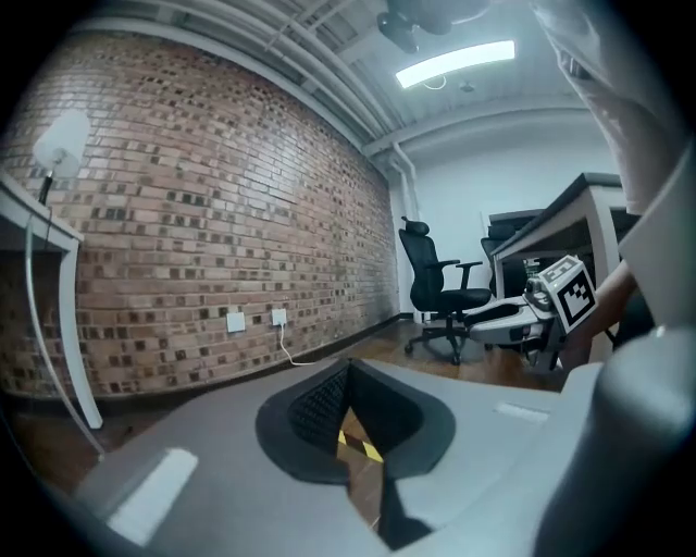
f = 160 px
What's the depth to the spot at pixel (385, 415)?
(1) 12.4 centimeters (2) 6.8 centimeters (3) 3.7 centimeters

(2) 6.8 centimeters

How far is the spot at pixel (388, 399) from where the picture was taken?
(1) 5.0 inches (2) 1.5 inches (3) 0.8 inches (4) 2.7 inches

(4) 2.7 inches

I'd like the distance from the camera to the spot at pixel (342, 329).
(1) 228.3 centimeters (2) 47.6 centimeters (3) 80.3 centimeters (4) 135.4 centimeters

(4) 135.4 centimeters

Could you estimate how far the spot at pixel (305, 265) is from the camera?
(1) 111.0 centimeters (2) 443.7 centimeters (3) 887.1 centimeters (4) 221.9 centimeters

(1) 111.0 centimeters

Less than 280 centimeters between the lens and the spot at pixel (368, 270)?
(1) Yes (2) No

(1) Yes

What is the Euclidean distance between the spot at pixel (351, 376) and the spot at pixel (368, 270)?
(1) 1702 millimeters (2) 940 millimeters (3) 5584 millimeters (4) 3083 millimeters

(1) 1702 millimeters

